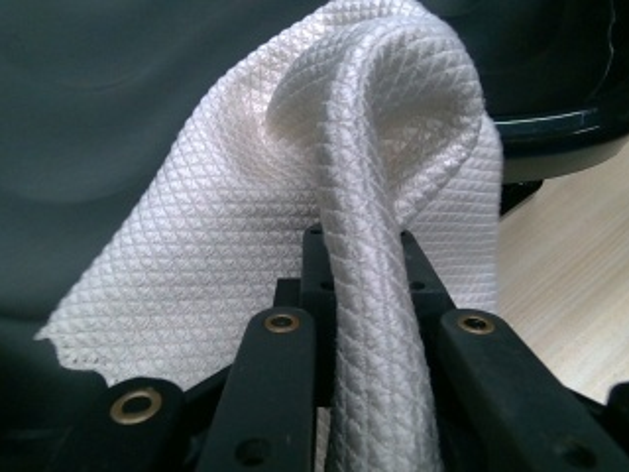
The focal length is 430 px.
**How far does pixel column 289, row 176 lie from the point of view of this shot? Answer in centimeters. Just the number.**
13.8

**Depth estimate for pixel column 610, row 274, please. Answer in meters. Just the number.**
0.228

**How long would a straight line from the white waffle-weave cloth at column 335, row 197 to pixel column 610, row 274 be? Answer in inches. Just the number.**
8.4

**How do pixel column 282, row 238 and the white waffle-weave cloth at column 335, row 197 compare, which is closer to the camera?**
white waffle-weave cloth at column 335, row 197

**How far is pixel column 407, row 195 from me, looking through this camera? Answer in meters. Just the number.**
0.116

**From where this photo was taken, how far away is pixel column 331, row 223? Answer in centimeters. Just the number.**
8.5

